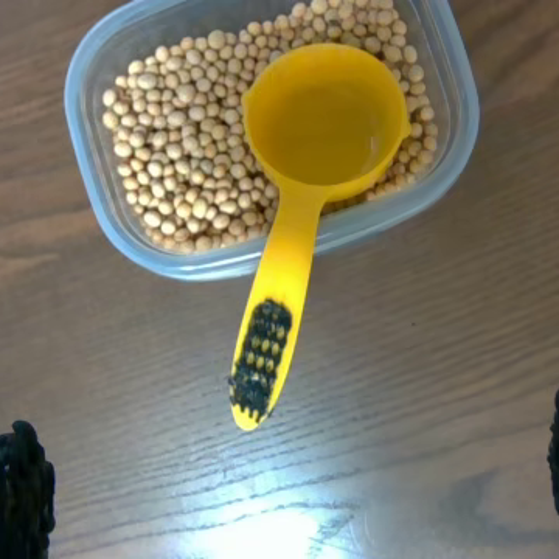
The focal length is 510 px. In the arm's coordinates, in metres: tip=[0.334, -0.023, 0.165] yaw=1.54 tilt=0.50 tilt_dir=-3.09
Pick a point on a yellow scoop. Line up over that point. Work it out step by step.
Yellow scoop: at (325, 103)
Going straight down, the gripper lands at: (296, 363)
Offset right in the image ~ 0.012 m
Offset up in the image ~ 0.117 m
Image right, in the arm's axes = (cos(yaw), sin(yaw)) = (cos(1.54), sin(1.54)) = (0.031, 1.000)
Image up, in the arm's axes = (-sin(yaw), cos(yaw)) = (-1.000, 0.031)
Move = offset right * image right + offset up * image up = 0.012 * (0.031, 1.000) + 0.117 * (-1.000, 0.031) = (-0.117, 0.016) m
Goal = tip + move = (0.334, -0.023) + (-0.117, 0.016) = (0.217, -0.007) m
Length of the move = sqrt((-0.117)**2 + 0.016**2) = 0.118 m
Lined up before moving (within 0.02 m)? 0.118 >= 0.02, so no
